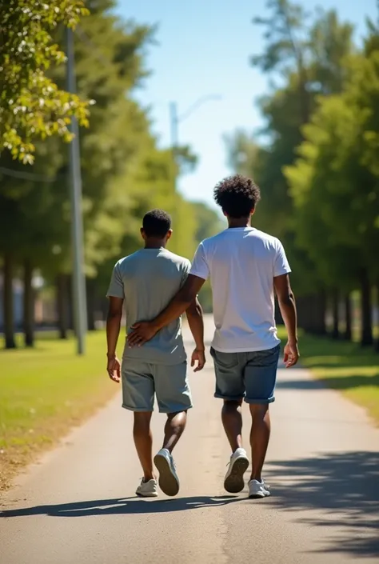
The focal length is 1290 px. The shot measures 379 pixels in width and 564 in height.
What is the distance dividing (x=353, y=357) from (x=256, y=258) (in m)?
31.1

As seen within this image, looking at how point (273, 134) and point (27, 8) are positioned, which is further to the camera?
point (273, 134)

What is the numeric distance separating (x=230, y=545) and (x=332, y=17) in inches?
2365

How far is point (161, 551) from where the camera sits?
7344mm

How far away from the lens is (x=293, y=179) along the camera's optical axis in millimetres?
53781

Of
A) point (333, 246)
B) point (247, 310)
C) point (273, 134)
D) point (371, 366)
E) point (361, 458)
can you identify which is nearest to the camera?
point (247, 310)

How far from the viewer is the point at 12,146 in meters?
14.6

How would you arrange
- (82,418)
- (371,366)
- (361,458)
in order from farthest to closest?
1. (371,366)
2. (82,418)
3. (361,458)

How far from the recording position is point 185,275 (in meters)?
9.52

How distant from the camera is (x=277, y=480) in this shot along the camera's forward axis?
10.5 meters

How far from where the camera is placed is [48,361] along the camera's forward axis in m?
35.2

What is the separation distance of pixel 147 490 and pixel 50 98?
653cm

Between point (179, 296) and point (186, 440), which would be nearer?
point (179, 296)

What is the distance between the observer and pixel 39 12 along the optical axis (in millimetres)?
13773

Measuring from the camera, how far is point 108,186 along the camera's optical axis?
150ft

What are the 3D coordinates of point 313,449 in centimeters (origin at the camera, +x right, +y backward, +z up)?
(124, -1299, -168)

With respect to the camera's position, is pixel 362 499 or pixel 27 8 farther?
pixel 27 8

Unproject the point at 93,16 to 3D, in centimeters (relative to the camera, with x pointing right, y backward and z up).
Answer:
(-330, -4447, 916)

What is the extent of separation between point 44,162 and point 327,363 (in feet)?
40.8

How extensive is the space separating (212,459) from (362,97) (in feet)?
74.3

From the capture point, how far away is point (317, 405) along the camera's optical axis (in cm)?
1925

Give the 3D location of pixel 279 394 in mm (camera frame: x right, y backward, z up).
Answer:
(1522, -21812, -1907)

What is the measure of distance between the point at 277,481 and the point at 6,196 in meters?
33.5
